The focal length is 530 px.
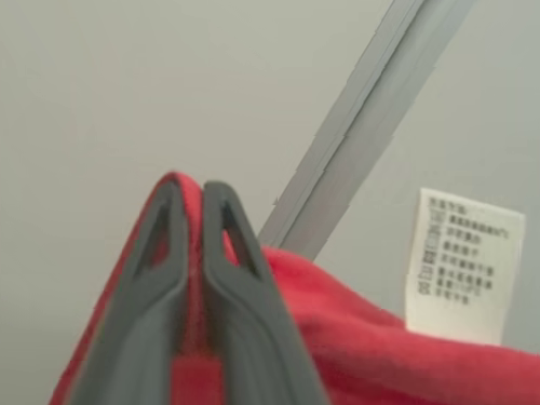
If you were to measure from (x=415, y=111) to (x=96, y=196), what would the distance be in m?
0.290

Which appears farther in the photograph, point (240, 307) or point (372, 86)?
point (372, 86)

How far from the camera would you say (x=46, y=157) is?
1.233 ft

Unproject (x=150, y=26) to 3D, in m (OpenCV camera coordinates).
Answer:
(-0.087, -0.129, 0.372)

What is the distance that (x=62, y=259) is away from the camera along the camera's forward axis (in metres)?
0.409

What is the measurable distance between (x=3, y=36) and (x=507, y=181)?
1.580 ft

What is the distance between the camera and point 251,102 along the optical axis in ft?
1.393

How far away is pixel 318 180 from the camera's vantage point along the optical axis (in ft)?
1.566

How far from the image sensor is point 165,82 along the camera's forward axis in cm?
39.1

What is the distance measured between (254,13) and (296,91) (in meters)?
0.073

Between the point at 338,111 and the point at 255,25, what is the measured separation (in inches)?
4.24

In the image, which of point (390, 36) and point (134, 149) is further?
point (390, 36)

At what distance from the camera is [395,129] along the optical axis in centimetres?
49.0

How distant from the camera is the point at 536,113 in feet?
1.769

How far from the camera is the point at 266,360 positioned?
0.071m

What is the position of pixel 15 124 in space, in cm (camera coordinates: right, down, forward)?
(-18.2, -5.5, 35.9)

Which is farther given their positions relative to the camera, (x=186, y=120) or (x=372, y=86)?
(x=372, y=86)
